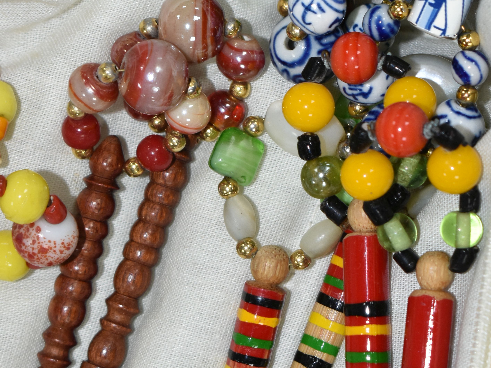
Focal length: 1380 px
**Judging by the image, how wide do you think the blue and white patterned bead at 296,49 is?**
Around 0.014 m

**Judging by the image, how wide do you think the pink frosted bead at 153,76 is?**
Around 0.016 m

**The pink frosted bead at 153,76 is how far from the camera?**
Around 0.281 m

